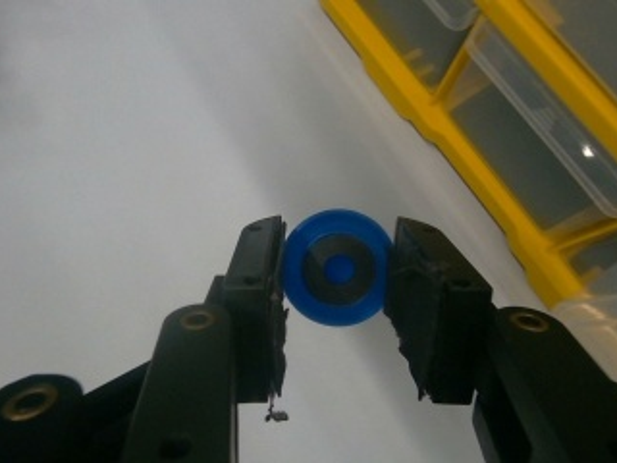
Checking: how far is the round blue plastic disc at (336,267) from the surface at (332,114)? -> 24.3 cm
How much extra depth does the surface at (288,203) have over the round blue plastic disc at (336,267)? -> 20.4 cm
What's the z-distance of the surface at (523,97) from the camera? -> 20.8 cm
Give me the range from the camera to the surface at (307,269). -> 8.8 cm
At what distance from the camera does the surface at (388,323) appear? -> 27.2 cm
So how far away from us is the surface at (403,404) in this picture? -> 26.0 cm
